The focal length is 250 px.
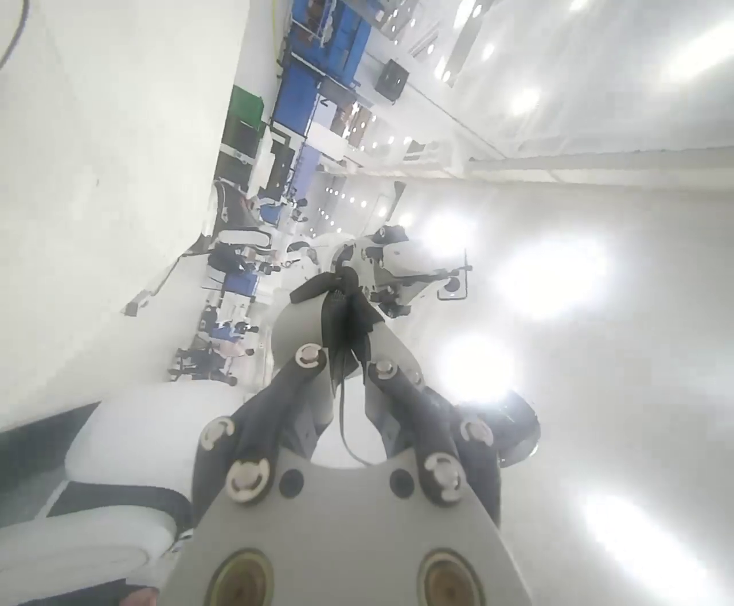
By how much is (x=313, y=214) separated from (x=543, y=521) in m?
6.933

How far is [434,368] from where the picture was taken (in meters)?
3.566

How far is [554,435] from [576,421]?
0.701 ft

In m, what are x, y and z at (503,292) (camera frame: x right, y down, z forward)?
(1.672, -0.088, 2.837)

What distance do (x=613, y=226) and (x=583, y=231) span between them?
0.208 m

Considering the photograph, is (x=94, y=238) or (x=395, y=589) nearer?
(x=395, y=589)

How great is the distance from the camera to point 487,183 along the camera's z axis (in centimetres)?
394.4

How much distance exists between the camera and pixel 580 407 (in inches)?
77.55

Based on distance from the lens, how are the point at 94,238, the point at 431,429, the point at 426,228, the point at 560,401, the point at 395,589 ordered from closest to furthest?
1. the point at 395,589
2. the point at 431,429
3. the point at 94,238
4. the point at 560,401
5. the point at 426,228

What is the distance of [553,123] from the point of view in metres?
2.863

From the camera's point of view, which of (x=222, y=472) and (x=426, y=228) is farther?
(x=426, y=228)

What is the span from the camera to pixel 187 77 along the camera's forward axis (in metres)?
0.367

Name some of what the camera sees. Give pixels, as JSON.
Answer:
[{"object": "thin black zip tie strap", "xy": [339, 367]}]

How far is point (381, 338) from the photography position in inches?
4.49

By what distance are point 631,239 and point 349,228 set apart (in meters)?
5.521

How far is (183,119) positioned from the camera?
0.399 meters

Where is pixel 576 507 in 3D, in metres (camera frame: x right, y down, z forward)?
(1.579, 1.458, 1.808)

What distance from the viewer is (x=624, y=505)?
1590 mm
